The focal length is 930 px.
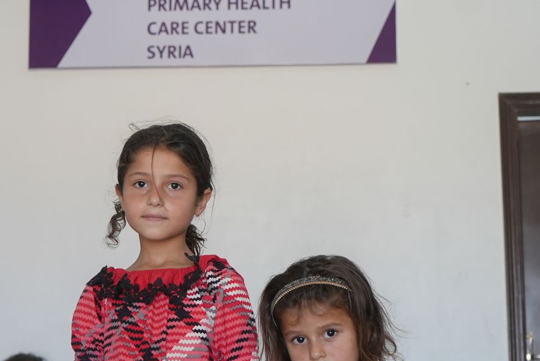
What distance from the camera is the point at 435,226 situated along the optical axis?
13.7 ft

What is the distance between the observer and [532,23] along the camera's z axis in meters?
4.30

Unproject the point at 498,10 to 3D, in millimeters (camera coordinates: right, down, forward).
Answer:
(1017, -756, 4304)

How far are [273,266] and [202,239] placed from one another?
6.25 ft

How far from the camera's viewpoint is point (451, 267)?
4151 mm

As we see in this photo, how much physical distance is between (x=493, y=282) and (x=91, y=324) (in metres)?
2.47

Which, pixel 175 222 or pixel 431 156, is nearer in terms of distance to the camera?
pixel 175 222

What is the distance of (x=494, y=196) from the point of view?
419 centimetres

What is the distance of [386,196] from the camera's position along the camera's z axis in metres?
4.20

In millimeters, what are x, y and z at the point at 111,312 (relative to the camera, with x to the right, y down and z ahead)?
(-357, 296, 2075)

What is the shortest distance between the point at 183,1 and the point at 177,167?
92.5 inches

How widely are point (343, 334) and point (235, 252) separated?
7.38ft

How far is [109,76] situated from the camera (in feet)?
14.1

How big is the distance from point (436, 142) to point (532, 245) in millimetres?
631

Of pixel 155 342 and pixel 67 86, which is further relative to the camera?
pixel 67 86

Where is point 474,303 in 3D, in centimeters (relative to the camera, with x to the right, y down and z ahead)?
(89, 54, 413)

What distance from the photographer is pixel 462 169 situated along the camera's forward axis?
4213 millimetres

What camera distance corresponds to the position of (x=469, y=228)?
4170mm

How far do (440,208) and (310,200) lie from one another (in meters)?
0.57

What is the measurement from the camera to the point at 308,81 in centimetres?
427

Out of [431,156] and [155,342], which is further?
[431,156]
